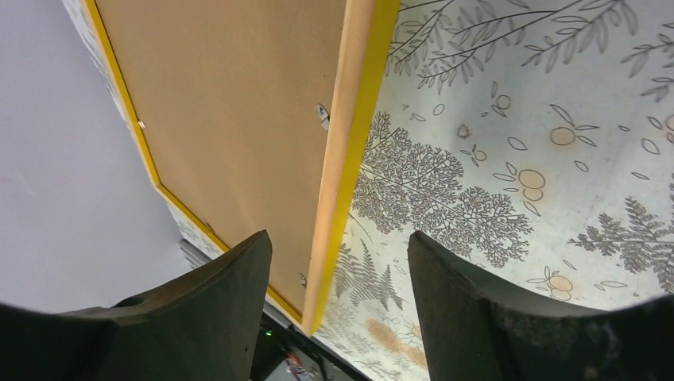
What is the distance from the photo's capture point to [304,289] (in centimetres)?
37.1

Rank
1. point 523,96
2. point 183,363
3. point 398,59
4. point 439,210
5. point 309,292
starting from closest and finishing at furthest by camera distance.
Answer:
point 183,363
point 523,96
point 398,59
point 439,210
point 309,292

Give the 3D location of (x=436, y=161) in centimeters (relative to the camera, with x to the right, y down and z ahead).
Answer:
(5.1, -1.7, 18.2)

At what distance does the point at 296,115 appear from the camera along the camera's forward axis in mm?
230

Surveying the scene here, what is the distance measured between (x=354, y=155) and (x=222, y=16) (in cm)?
12.9

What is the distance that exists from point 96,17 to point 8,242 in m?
0.38

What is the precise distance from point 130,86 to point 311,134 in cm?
29.2

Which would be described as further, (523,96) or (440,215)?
(440,215)

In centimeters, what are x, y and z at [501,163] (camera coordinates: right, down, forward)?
(7.5, -1.4, 15.8)

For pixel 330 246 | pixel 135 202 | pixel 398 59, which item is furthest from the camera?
pixel 135 202

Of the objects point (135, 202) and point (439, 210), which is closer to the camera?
point (439, 210)

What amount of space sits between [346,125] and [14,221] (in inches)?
22.67

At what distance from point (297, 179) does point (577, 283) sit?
191 millimetres

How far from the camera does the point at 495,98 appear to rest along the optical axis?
144mm

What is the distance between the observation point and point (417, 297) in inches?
5.06

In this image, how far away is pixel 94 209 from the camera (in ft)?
1.87

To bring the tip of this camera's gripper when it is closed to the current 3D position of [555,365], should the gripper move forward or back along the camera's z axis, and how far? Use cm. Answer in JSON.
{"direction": "back", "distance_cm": 9.8}

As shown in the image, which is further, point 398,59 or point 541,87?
point 398,59

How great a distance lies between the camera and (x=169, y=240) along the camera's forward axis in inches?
27.31

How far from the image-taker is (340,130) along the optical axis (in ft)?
0.62

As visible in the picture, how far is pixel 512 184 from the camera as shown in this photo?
0.16m

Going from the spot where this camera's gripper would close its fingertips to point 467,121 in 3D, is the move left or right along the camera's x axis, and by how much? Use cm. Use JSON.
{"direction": "right", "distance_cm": 6.0}

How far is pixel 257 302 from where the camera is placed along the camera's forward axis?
12.4 cm

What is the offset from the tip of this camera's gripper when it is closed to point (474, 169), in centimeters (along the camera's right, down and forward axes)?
(6.7, -3.1, 2.0)

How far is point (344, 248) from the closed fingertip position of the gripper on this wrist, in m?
0.14

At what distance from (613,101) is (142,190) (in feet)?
2.22

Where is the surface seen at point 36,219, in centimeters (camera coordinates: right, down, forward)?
(-46.1, 3.8, 51.5)
